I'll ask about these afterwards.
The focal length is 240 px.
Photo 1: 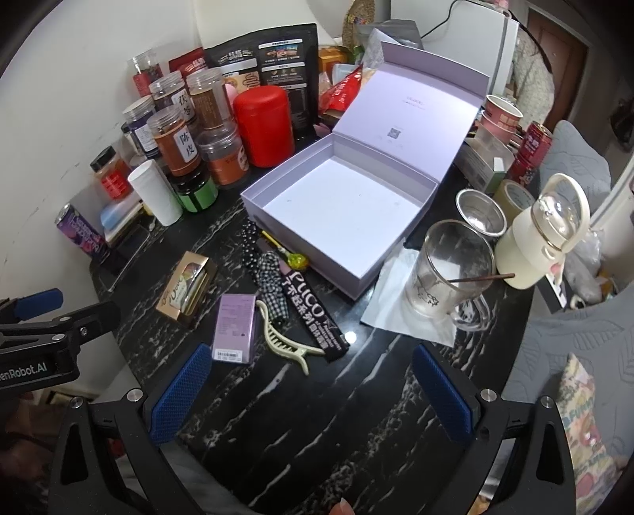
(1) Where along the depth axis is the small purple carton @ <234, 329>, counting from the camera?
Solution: 0.292 meters
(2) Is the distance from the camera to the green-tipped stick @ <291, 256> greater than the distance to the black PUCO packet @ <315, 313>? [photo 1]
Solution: yes
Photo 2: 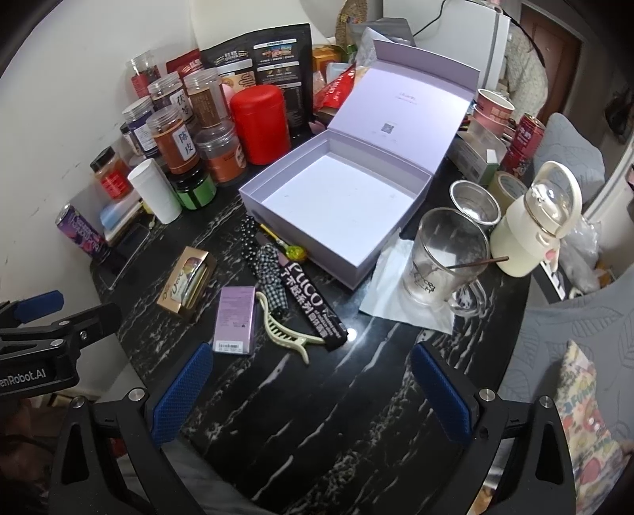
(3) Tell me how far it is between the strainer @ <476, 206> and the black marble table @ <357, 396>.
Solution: 0.369 meters
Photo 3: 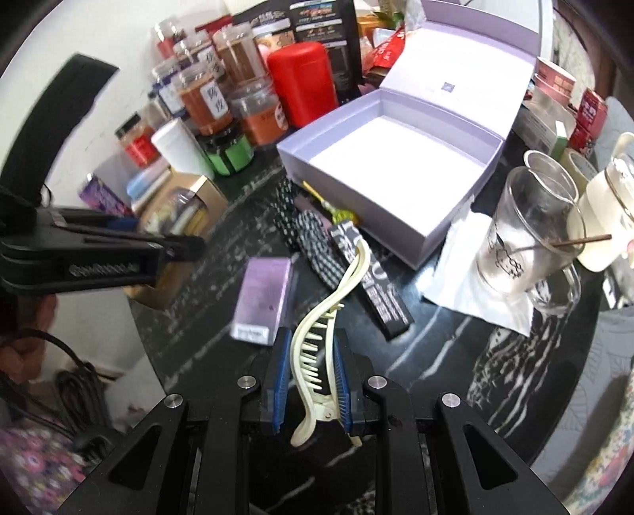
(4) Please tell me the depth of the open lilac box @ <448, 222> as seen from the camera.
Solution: 0.211 meters
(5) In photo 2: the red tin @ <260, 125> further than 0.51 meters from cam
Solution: no
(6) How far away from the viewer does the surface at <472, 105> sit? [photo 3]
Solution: 0.231 meters
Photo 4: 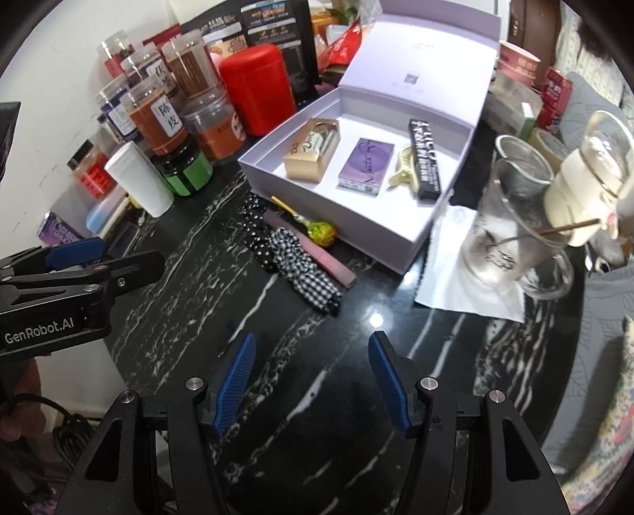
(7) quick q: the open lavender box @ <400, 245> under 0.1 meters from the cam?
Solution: no
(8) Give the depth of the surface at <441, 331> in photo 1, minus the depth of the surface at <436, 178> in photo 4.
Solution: 0.043 meters
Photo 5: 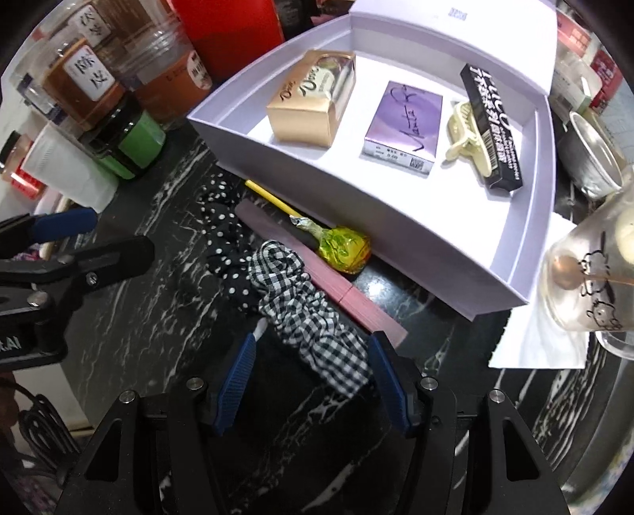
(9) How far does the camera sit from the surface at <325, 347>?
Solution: 0.115 meters
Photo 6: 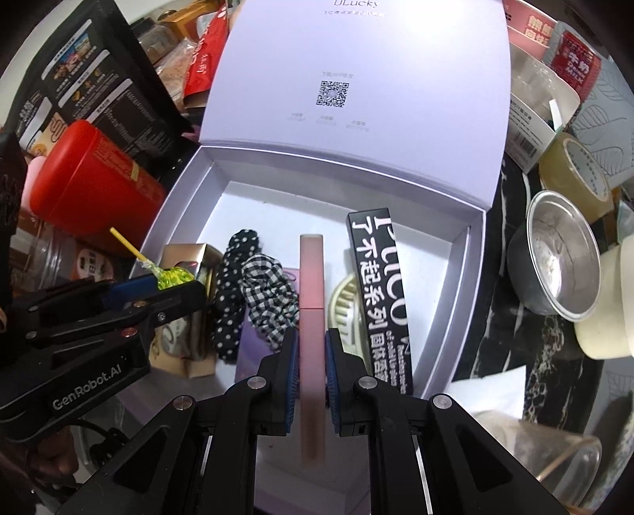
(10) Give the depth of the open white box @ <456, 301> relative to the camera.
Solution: 0.127 meters
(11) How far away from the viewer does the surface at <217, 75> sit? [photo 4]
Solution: 0.251 meters
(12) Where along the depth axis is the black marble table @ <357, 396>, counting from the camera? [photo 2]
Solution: 0.257 meters
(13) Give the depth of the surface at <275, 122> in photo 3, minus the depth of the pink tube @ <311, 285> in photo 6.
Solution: 0.218 meters
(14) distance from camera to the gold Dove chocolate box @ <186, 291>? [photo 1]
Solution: 0.300 meters
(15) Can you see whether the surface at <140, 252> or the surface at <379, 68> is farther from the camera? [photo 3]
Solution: the surface at <379, 68>
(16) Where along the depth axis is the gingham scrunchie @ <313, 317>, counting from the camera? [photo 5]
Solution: 0.121 meters
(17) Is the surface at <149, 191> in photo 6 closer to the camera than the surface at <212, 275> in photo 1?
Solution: yes
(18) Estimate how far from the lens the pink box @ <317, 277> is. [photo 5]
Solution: 0.135 meters
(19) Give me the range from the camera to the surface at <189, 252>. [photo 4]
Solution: 0.293 meters
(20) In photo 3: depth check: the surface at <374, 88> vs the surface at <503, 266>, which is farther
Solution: the surface at <374, 88>
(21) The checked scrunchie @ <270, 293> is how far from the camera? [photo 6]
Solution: 0.140 meters
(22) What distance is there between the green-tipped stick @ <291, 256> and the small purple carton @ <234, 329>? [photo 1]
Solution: 0.123 meters
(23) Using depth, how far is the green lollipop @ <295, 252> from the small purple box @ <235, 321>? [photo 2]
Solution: 0.122 meters
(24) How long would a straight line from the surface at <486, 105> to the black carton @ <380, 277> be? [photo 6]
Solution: 0.128 meters
